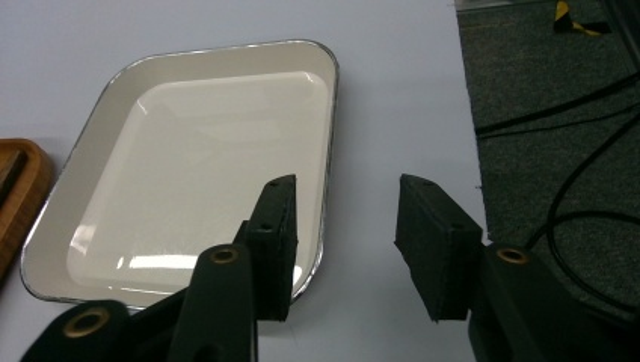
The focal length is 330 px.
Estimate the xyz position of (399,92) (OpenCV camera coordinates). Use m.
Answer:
(0.044, -0.048, 0.180)

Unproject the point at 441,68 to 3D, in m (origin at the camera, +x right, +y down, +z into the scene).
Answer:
(0.068, -0.062, 0.182)

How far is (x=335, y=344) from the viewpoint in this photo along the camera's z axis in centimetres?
12.9

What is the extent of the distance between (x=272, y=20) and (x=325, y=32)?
0.143 ft

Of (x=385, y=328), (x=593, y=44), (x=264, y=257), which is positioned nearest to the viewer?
(x=264, y=257)

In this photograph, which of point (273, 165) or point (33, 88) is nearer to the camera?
point (273, 165)

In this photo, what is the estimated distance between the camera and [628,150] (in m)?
0.741

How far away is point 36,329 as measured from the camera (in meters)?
0.159

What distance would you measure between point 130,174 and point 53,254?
5.5cm

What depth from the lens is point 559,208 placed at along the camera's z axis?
0.717 meters

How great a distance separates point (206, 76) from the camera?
0.213 meters

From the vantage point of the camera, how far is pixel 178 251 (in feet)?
0.532

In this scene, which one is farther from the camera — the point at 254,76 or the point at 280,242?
the point at 254,76

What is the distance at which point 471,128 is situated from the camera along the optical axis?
161 mm

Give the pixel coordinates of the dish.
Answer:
(204,151)

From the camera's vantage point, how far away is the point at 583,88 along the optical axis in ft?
2.731

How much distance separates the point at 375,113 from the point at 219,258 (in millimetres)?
131

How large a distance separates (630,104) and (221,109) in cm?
100.9
